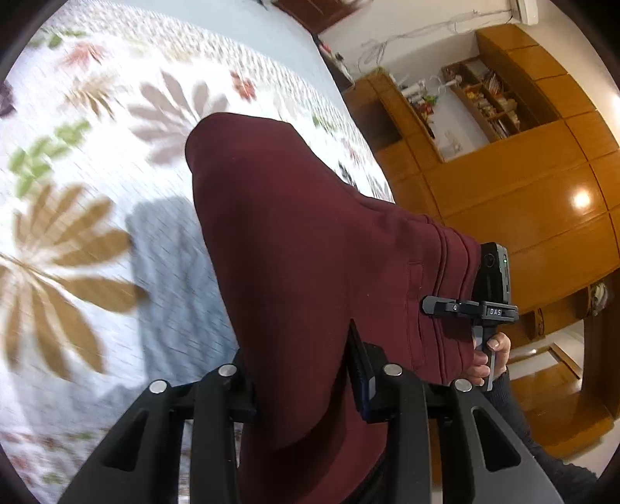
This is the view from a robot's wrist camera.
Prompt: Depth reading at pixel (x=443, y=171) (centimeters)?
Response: about 131.7 centimeters

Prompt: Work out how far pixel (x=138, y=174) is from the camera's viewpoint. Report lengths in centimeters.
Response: about 14.4 centimeters

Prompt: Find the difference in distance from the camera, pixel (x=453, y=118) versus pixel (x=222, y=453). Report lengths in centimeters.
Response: about 164.4 centimeters

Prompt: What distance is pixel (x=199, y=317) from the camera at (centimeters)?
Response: about 15.5 centimeters

